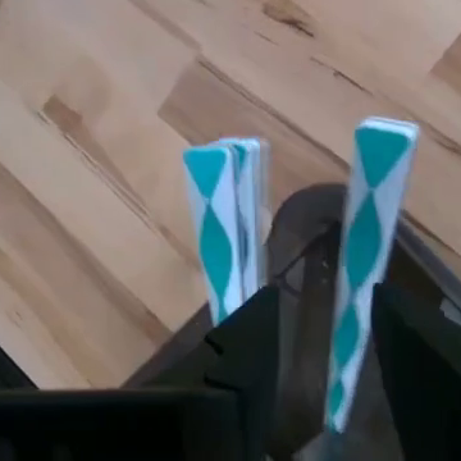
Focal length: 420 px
What depth does the camera see the teal-patterned handle @ (357, 256) at?
Options: 5 inches | 3 inches | 7 inches
Answer:
5 inches
